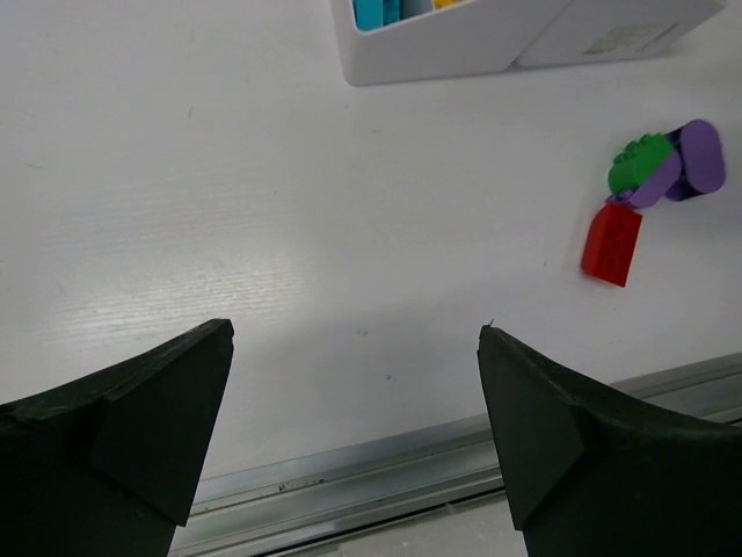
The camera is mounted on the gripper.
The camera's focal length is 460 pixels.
- Suppose the wrist-camera picture is spun 180 degrees. Of the purple lego near <697, 139> or the red lego near <615, 229>, which ends up closer to the image's bottom?
- the purple lego
- If the gripper slid straight sideways into the purple lego near <697, 139>, which side of the purple lego near <697, 139>, as the camera sees it, would take the hit, left or right?
- left
- Scanning this photo from bottom to top, which of the purple lego near <697, 139> or the red lego near <615, 229> do you reach last?
- the purple lego
- If the frame stays fixed, which way must the picture move to put the purple lego near <697, 139> in the centre, left or right?
- left
